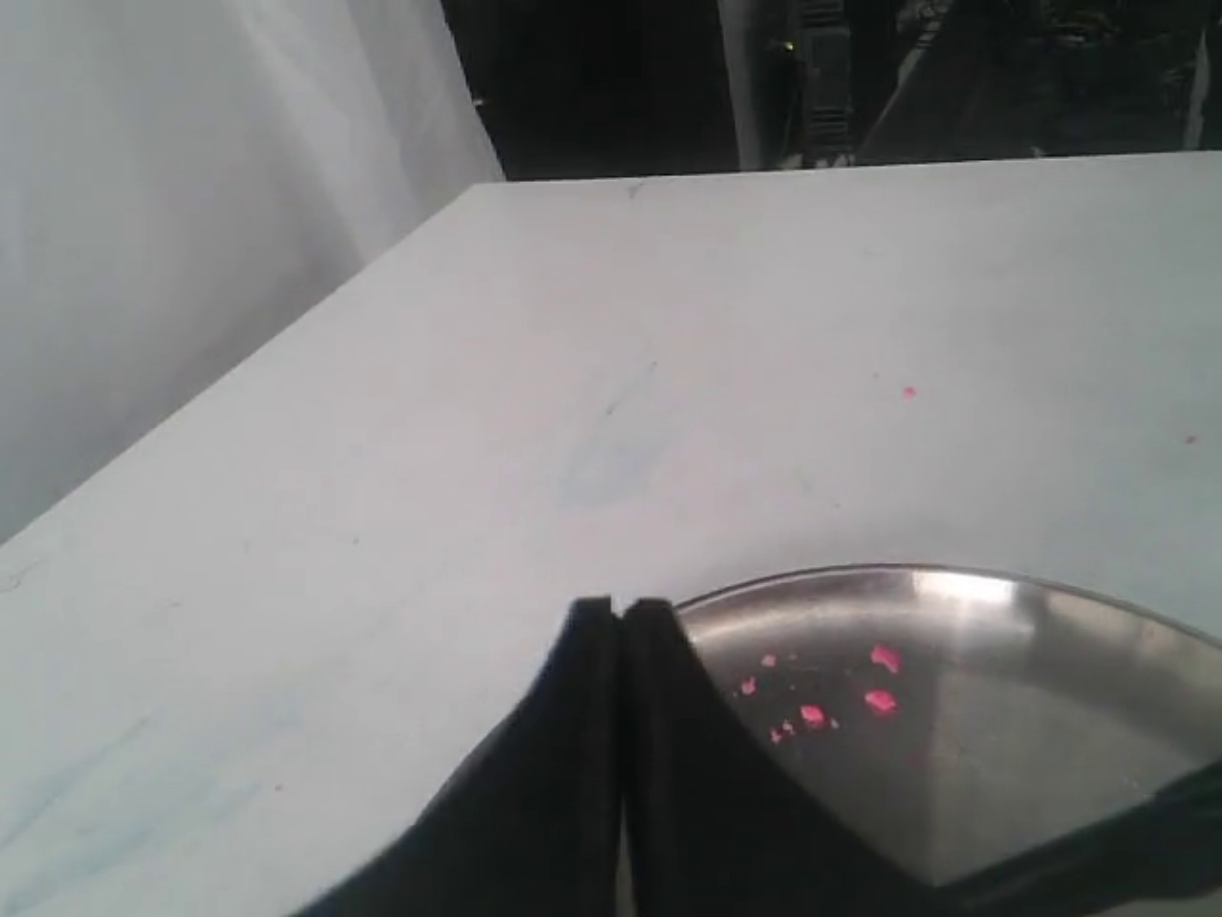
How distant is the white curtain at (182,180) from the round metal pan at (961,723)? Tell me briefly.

53.1cm

